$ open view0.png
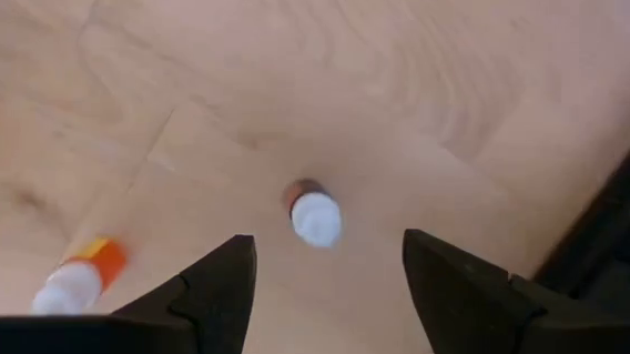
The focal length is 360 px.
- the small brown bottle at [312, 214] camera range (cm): 13.6
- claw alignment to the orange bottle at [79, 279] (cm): 9.1 to the left, then 2.4 down
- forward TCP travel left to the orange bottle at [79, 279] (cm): 1.4
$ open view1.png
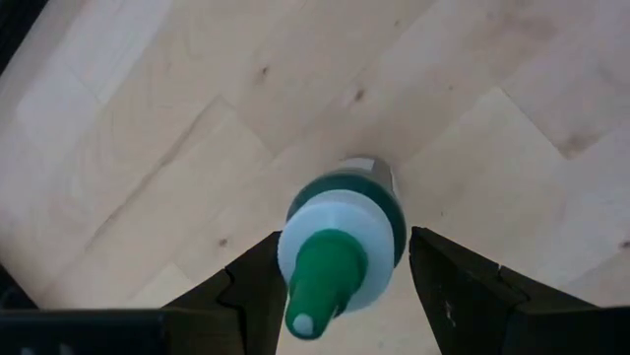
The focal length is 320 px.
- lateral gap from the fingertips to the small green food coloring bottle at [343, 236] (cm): 0.3 to the left
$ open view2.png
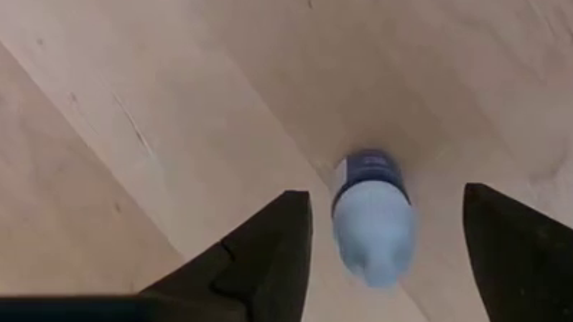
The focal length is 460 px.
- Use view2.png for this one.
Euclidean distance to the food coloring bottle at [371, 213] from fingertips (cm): 1.5
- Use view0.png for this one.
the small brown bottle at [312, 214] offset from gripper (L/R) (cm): 0.5 to the left
